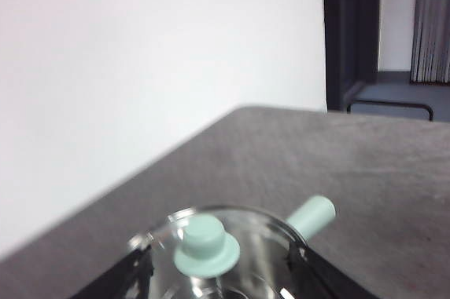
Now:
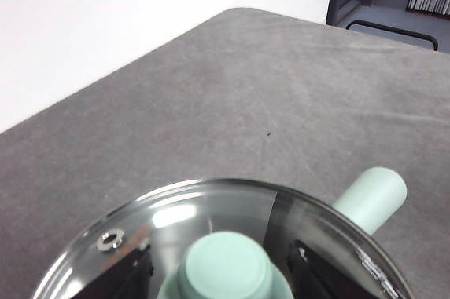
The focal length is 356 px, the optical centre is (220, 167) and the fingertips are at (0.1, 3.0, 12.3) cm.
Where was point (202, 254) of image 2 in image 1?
[192, 223]
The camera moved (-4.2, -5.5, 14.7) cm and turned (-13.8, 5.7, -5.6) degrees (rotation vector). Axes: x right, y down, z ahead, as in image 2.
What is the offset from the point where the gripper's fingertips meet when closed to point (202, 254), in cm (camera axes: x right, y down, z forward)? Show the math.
Same point in image 1: (192, 223)
Lens distortion: small
Without the rotation = (192, 223) rotated by (13.8, -5.7, 5.6) degrees = (155, 132)
Parallax in y = 132 − 254 = -122 px
Pixels from centre = 132 − 167 = -35 px
Depth = (focal length × move down − pixels from centre × move ahead) / parallax = (356 × (-5.5) − (-35) × 14.7) / (-122) = (-1958 − (-514.5)) / (-122) = -1443.5 / (-122) = 11.8 cm
Right of the camera = (x − centre x) × depth / focal length = (202 − 220) × 11.8 / 356 = -0.6 cm
Down from the camera = (y − centre y) × depth / focal length = (254 − 167) × 11.8 / 356 = 2.9 cm
Offset = (right, down, depth) − fingertips = (-0.6, 2.9, 11.8) − (0.1, 3.0, 12.3) = (-0.7, -0.1, -0.5) cm
Between the fingers? yes
